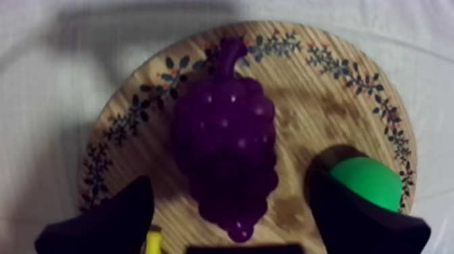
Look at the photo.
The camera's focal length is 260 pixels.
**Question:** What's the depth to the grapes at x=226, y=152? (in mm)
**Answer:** Roughly 145mm from the viewpoint.

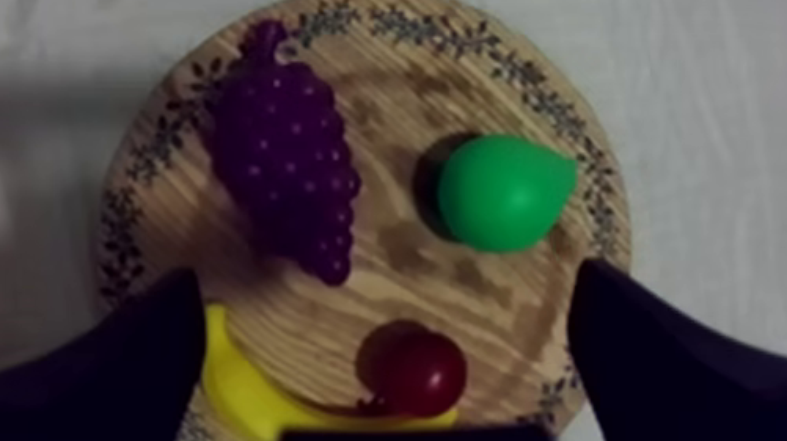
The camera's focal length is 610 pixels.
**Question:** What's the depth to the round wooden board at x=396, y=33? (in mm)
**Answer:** Roughly 352mm from the viewpoint.

